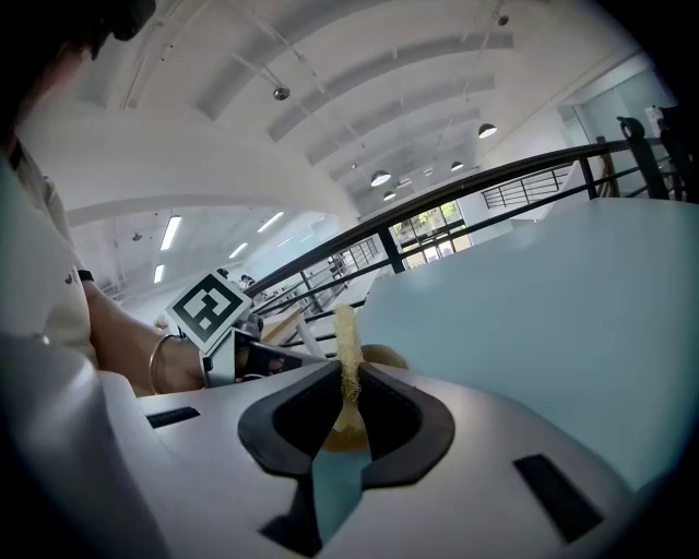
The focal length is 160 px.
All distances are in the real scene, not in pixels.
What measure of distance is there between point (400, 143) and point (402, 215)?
17.459 ft

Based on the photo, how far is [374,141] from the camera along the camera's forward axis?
384.6cm

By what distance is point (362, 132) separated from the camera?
136.40 inches

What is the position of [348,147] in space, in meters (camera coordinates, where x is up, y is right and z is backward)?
(3.820, -0.034, -3.884)

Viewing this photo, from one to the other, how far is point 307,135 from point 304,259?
3890 mm

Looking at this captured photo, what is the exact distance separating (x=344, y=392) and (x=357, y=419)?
2.6 centimetres

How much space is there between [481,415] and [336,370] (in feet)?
0.262

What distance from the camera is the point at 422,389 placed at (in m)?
0.070

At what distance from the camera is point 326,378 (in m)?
0.087

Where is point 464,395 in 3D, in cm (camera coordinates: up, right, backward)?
(-5.4, 5.5, -6.1)

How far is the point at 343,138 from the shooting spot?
349.8 centimetres

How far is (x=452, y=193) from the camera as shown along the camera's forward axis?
63.3cm

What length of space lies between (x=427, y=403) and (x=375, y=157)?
5955 mm

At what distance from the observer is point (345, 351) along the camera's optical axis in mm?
107

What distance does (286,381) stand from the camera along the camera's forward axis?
0.255ft

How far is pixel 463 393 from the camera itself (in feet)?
0.205

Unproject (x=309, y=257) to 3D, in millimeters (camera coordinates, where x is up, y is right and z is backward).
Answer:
(155, -239, -949)
